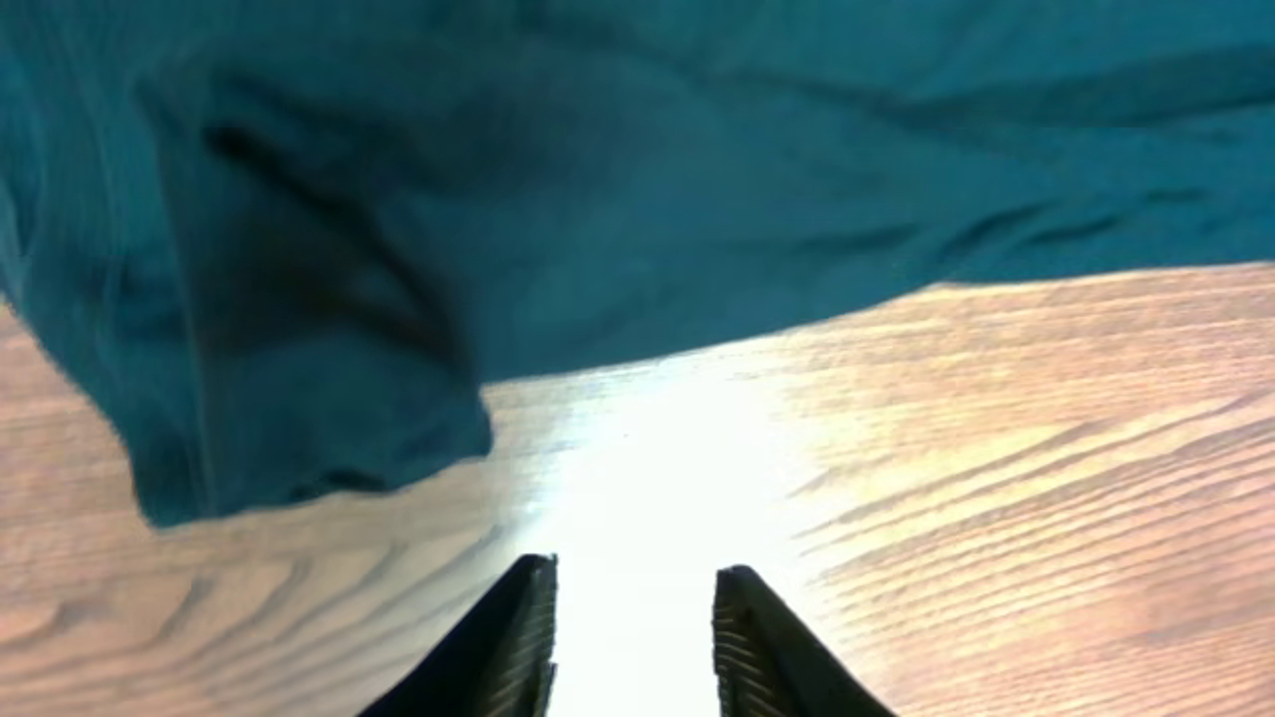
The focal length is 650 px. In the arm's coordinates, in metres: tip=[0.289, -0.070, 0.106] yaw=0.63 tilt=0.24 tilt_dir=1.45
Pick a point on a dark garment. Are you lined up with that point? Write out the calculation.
Dark garment: pixel (365, 206)
Where the gripper would land: (576, 364)
Error right in the image ~ -0.058 m
Error up in the image ~ 0.049 m
Image right, in the arm's axes = (cos(yaw), sin(yaw)) = (cos(0.63), sin(0.63)) = (0.808, 0.589)
Image up, in the arm's axes = (-sin(yaw), cos(yaw)) = (-0.589, 0.808)
Move = error right * image right + error up * image up = -0.058 * (0.808, 0.589) + 0.049 * (-0.589, 0.808) = (-0.076, 0.005) m
Goal = tip + move = (0.289, -0.070) + (-0.076, 0.005) = (0.213, -0.065) m
Distance to move = sqrt((-0.076)**2 + 0.005**2) = 0.076 m
Lined up (within 0.02 m)? 0.076 >= 0.02, so no
